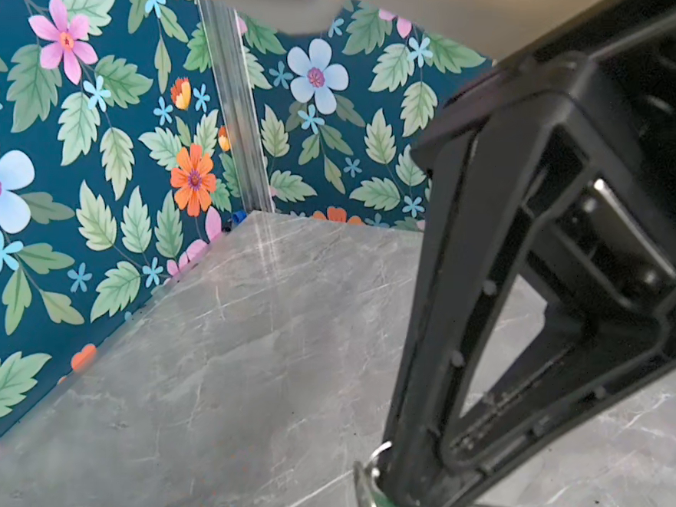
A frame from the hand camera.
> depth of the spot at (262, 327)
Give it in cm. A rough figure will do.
58cm
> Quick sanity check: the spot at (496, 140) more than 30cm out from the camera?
No
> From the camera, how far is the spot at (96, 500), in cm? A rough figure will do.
42cm
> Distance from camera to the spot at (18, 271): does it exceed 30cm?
Yes
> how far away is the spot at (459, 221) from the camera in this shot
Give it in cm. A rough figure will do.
10cm
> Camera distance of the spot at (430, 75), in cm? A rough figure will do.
65cm
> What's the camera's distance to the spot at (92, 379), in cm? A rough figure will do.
54cm
